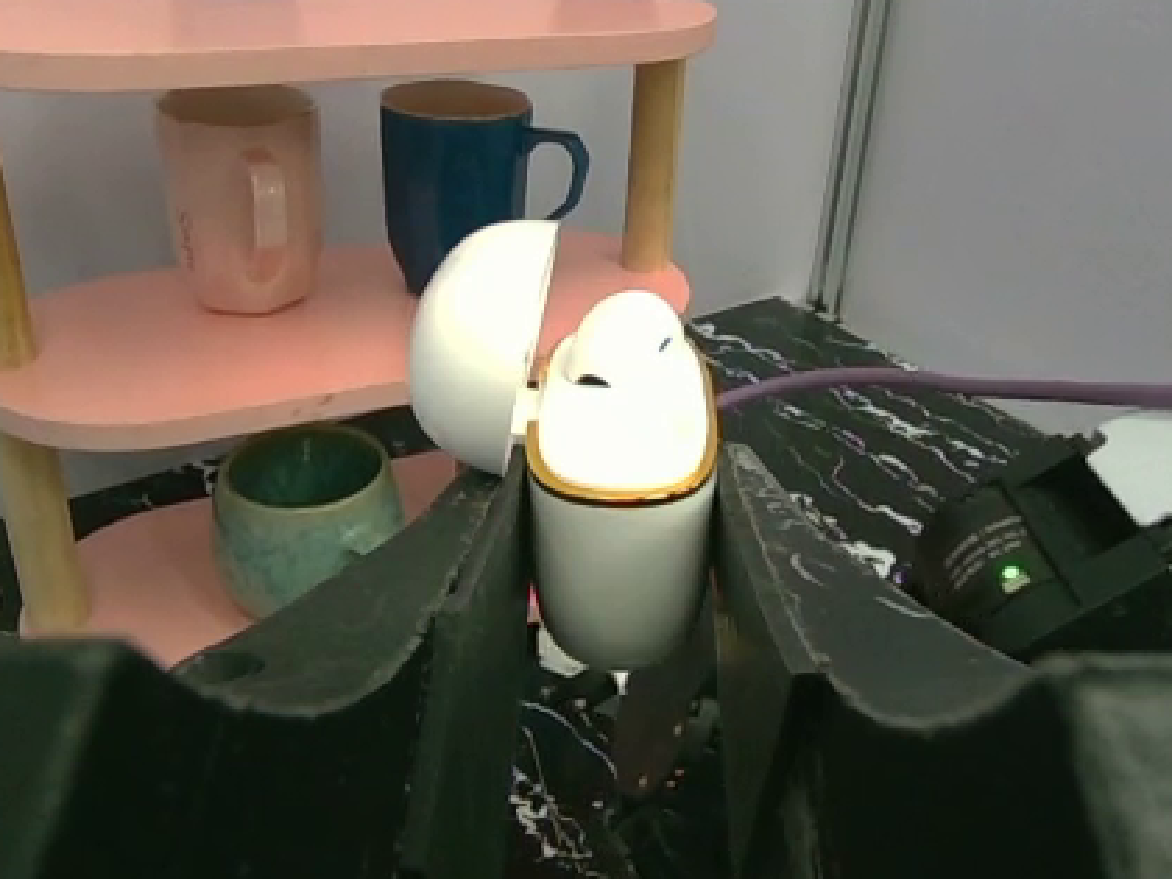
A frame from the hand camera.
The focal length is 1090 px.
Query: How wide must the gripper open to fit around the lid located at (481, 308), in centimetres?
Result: Best guess: 1.4 centimetres.
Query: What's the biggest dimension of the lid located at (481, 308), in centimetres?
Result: About 2.9 centimetres.
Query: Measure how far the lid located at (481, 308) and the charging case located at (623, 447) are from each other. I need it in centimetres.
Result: About 2.2 centimetres.
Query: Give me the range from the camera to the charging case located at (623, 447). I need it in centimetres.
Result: I'd say 12.1 centimetres.
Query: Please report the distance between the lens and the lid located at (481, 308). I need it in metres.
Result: Looks like 0.123 metres.
